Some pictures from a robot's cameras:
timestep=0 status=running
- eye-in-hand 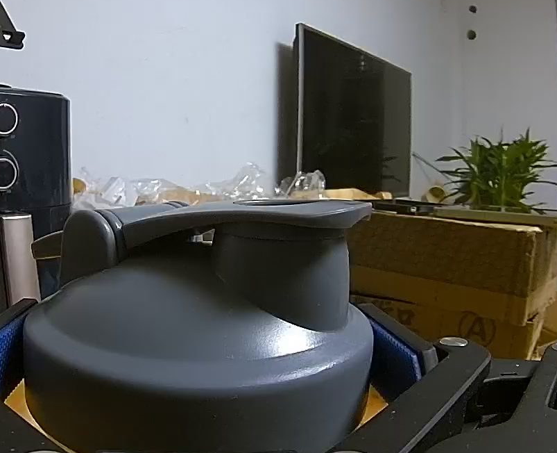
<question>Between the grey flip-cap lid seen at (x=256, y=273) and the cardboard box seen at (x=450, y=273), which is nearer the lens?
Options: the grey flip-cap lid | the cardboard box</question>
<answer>the grey flip-cap lid</answer>
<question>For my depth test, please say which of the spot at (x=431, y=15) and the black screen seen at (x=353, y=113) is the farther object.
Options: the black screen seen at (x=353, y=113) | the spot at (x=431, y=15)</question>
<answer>the spot at (x=431, y=15)</answer>
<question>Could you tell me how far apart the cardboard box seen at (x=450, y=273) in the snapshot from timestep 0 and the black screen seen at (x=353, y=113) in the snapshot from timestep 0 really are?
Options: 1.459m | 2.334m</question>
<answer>1.459m</answer>
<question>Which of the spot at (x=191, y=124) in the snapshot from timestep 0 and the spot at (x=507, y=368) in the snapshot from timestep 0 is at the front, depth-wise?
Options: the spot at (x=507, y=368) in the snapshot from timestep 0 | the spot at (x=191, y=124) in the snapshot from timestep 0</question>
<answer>the spot at (x=507, y=368) in the snapshot from timestep 0</answer>
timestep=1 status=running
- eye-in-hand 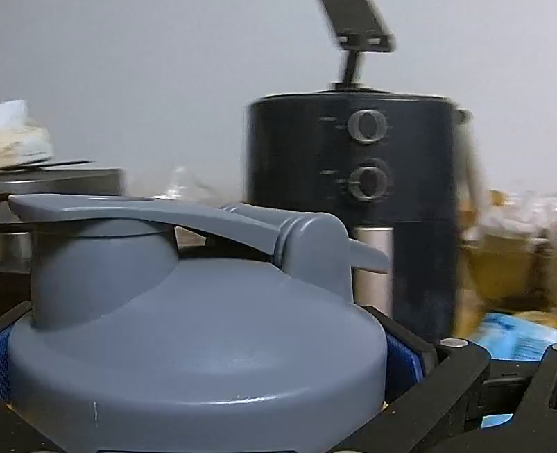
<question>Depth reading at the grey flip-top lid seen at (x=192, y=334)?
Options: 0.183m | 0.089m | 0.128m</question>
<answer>0.089m</answer>
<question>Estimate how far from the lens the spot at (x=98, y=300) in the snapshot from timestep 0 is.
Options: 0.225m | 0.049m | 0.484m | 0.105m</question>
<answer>0.105m</answer>
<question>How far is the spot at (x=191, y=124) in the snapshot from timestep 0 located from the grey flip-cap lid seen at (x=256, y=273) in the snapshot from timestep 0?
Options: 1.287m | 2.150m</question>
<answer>1.287m</answer>
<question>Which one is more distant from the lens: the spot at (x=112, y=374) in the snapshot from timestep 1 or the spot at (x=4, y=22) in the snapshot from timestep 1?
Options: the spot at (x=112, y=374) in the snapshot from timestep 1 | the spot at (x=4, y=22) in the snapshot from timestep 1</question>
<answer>the spot at (x=4, y=22) in the snapshot from timestep 1</answer>
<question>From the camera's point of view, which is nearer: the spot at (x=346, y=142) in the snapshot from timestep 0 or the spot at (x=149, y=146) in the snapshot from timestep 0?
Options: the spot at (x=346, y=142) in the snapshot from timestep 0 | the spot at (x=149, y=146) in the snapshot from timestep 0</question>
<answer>the spot at (x=149, y=146) in the snapshot from timestep 0</answer>
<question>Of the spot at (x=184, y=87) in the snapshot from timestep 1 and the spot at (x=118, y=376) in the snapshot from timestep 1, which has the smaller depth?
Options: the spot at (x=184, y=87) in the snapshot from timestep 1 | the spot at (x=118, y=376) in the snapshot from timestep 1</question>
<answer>the spot at (x=118, y=376) in the snapshot from timestep 1</answer>
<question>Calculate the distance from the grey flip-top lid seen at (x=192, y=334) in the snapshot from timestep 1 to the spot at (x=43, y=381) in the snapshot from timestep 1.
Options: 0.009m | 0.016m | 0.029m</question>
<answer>0.029m</answer>
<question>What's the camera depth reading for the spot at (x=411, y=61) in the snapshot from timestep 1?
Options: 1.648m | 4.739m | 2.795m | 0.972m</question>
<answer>0.972m</answer>
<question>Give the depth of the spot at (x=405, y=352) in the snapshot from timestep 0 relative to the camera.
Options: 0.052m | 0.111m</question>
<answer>0.111m</answer>
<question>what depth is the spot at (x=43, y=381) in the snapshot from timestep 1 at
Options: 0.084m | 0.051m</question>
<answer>0.084m</answer>
